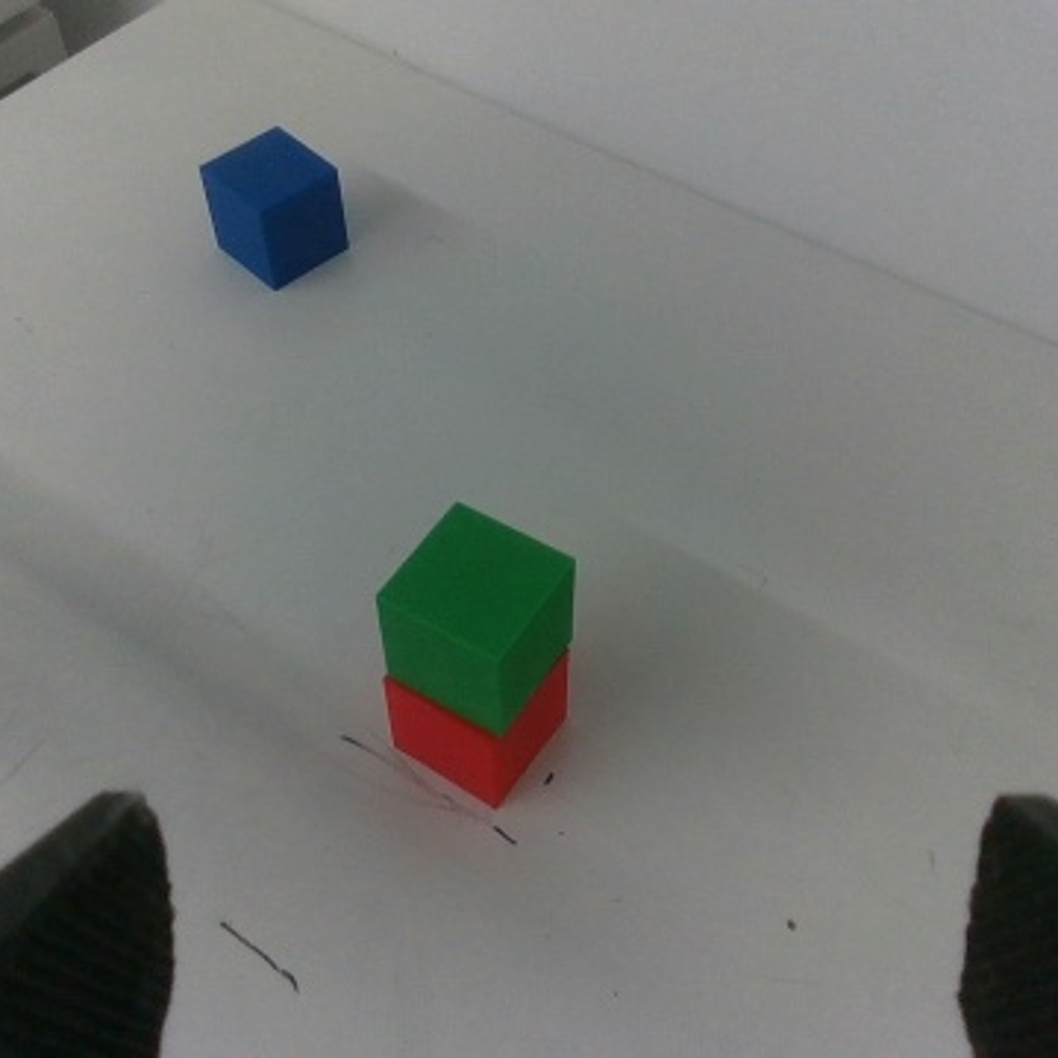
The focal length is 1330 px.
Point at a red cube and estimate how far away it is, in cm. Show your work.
Pixel: (480, 739)
Endpoints: (394, 748), (560, 726)
Apparent size = sqrt((560 - 394)^2 + (748 - 726)^2) = 167 px
True size: about 6.5 cm
Depth = focal length * true size / apparent size = 1330 * 6.5 / 167 = 51.8 cm
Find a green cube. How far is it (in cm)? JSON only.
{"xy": [477, 606], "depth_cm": 43.6}
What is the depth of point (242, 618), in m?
0.557
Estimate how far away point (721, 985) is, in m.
0.470
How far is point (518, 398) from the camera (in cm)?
62.6
